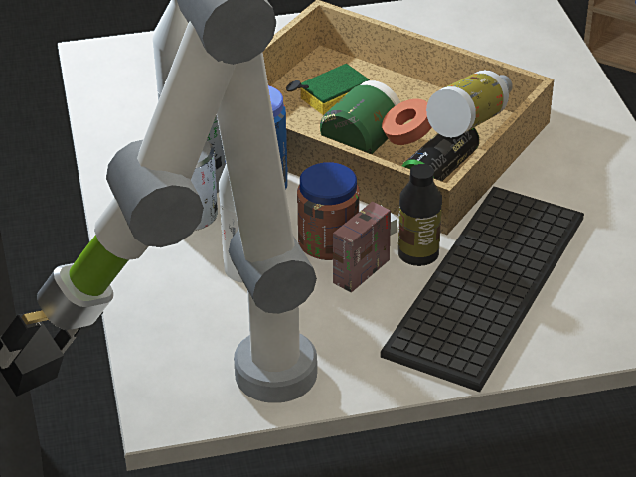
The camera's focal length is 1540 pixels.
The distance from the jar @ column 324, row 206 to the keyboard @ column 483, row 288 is 0.2 meters.
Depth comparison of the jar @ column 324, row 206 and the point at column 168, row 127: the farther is the jar @ column 324, row 206.
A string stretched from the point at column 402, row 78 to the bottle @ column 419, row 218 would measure 0.4 meters.
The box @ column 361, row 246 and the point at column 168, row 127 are 0.5 meters apart.
